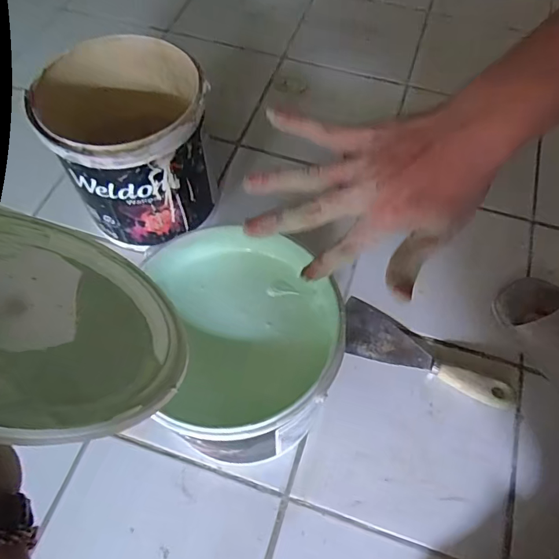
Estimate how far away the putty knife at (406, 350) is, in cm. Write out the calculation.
Edges: (345, 321), (514, 405)
True size across the view: about 21.3 cm
Apparent size = sqrt((514 - 345)^2 + (405 - 321)^2) = 189 px
Focal length: about 460 px
Distance from the camera = focal length * true size / apparent size = 460 * 21.3 / 189 = 51.8 cm
